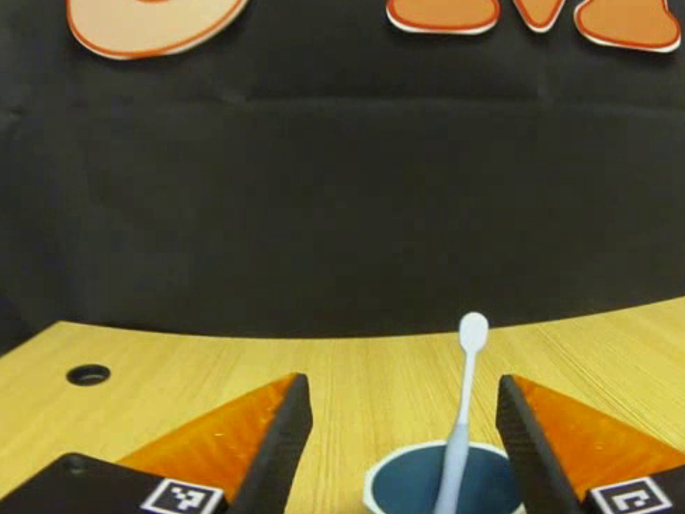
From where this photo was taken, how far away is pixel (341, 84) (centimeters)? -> That's 48.5 cm.
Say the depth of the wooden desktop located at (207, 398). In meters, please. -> 0.472 m, roughly.
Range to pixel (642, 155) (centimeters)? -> 49.7 cm or so.
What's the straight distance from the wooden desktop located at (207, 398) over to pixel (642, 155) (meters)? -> Just about 0.626 m.
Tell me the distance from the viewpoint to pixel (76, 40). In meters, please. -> Approximately 0.473 m.
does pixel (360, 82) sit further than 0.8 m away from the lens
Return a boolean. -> False
